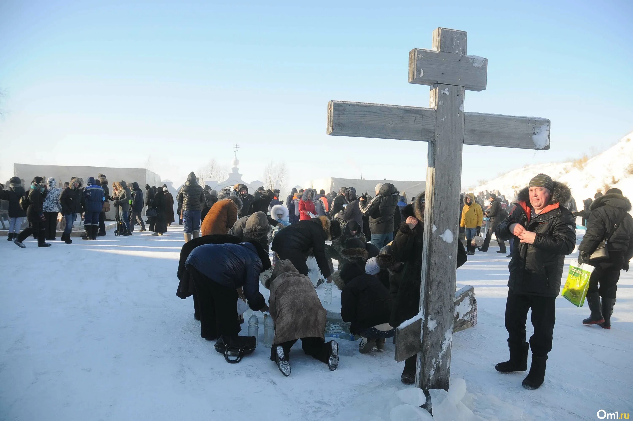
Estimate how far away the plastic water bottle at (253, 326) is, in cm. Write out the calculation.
Opposite edges: (253, 311), (258, 341)
Real span ≈ 32.2 cm
Span in the image = √((258 - 253)² + (341 - 311)²) = 30 px
Focal length ≈ 440 px
Distance = focal length × real span / span in the image = 440 × 32.2 / 30 = 472.3 cm
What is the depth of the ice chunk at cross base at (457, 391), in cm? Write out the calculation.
Opposite edges: (456, 378), (456, 404)
Real span ≈ 19.1 cm
Span in the image = 404 - 378 = 26 px
Distance = focal length × real span / span in the image = 440 × 19.1 / 26 = 323.2 cm
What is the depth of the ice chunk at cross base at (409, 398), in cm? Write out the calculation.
Opposite edges: (395, 394), (426, 398)
Real span ≈ 21.4 cm
Span in the image = √((426 - 395)² + (398 - 394)²) = 31 px
Distance = focal length × real span / span in the image = 440 × 21.4 / 31 = 303.7 cm
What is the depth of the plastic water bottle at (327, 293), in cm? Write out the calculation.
Opposite edges: (328, 282), (327, 304)
Real span ≈ 30.4 cm
Span in the image = √((328 - 327)² + (304 - 282)²) = 22 px
Distance = focal length × real span / span in the image = 440 × 30.4 / 22 = 608.0 cm
